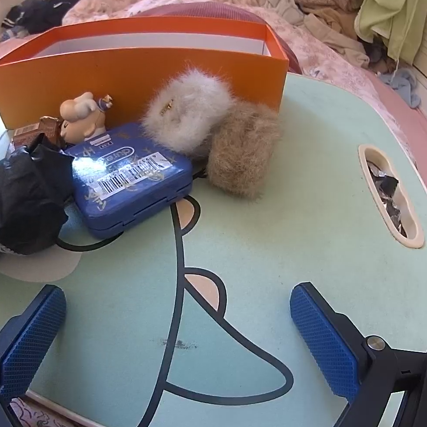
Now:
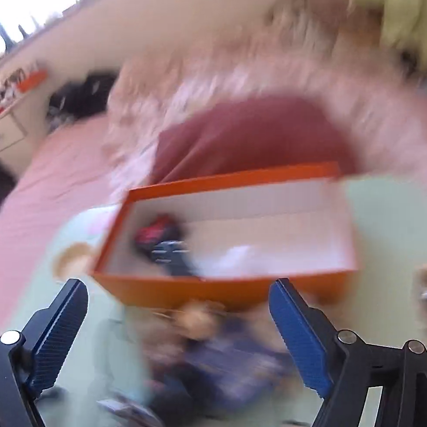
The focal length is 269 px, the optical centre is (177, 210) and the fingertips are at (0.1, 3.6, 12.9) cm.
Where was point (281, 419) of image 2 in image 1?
[186, 267]
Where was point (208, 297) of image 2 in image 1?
[102, 90]
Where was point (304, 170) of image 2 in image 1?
[245, 27]
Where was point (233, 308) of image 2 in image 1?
[127, 116]
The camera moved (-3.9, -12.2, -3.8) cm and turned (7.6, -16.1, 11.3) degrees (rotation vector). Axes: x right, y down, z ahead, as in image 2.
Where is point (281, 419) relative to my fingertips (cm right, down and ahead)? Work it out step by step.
Same point in image 1: (186, 267)
Lens distortion: too large to triangulate
Estimated depth ~ 14.9 cm
Right of the camera ~ 8.0 cm
Down from the camera ~ 16.2 cm
Offset = (right, down, depth) - fingertips = (8.0, 16.2, 14.9) - (0.1, 3.6, 12.9) = (7.9, 12.6, 2.0) cm
Would the fingertips close on that exact spot? no
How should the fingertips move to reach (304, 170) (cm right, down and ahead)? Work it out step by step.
Same point in image 1: (245, 27)
Lens distortion: too large to triangulate
Estimated depth ~ 24.2 cm
Right of the camera ~ 12.5 cm
Down from the camera ~ -3.9 cm
Offset = (right, down, depth) - fingertips = (12.5, -3.9, 24.2) - (0.1, 3.6, 12.9) = (12.4, -7.5, 11.3) cm
Would the fingertips close on that exact spot? no
